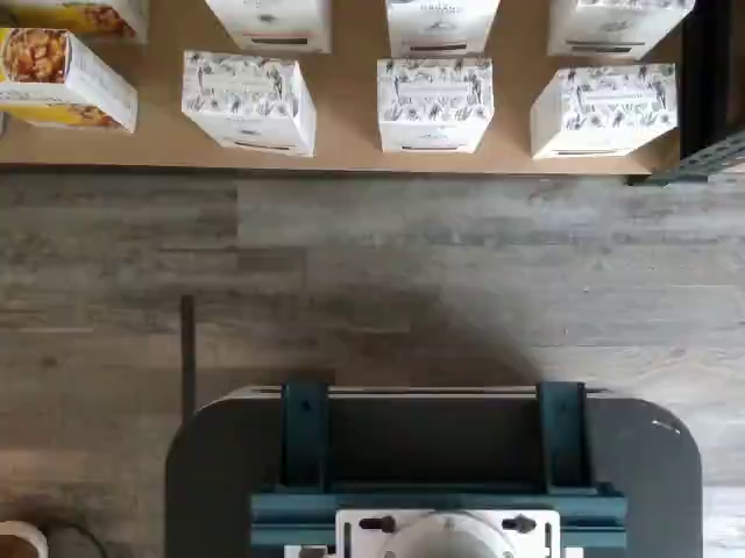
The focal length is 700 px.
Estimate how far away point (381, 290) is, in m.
1.007
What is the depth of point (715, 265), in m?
0.993
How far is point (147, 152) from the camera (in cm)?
94.8
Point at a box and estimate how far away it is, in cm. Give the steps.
Location: (435, 104)
Edges: (378, 105), (492, 105)
Size in pixels = 492 - 378 = 114 px
Physical size ≈ 12.2 cm
Distance = focal length × physical size / size in pixels = 700 × 12.2 / 114 = 74.9 cm
